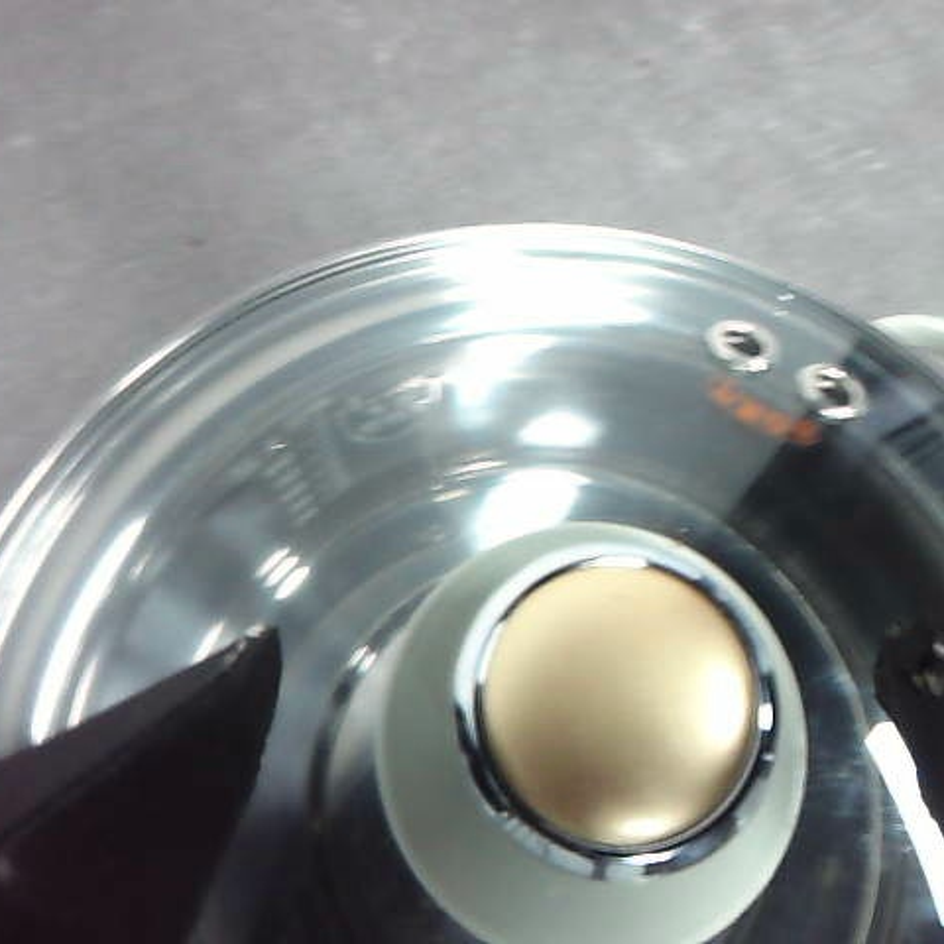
How far does the knob at 616,738 sit to either side of the jaws? Answer in a sentence.
Answer: Relative to the jaws, the side-to-side position of the knob at 616,738 is 0.005 m to the right.
